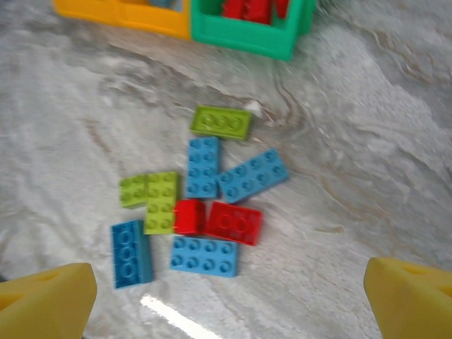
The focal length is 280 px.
Query: How much must you move, and which ways, to put your fingers on the green container @ (273,42)? Use centimeters.
Result: right 4.7 centimeters / up 7.1 centimeters / forward 23.5 centimeters
Query: Looking at the image, is the longer lime brick @ (217,121) situated on the gripper's left or right?
Result: left
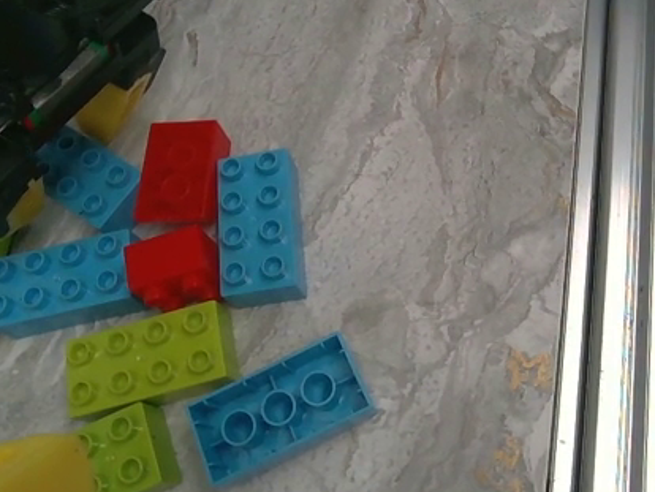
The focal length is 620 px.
Query: Looking at the image, is the lime green brick @ (132,454) situated on the gripper's left or right?
Result: left
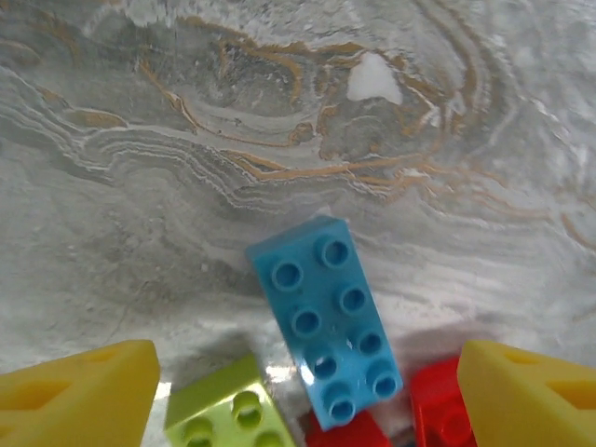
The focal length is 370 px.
Query: Looking at the image, is the lime green brick @ (226,410) situated on the gripper's left or right?
Result: left
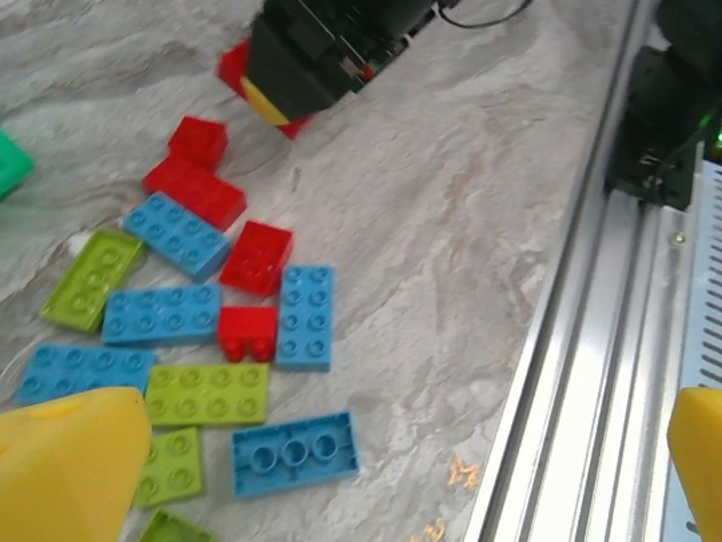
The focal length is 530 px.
Query: Looking at the image, is the light blue brick @ (306,309) situated on the gripper's left or right?
Result: left
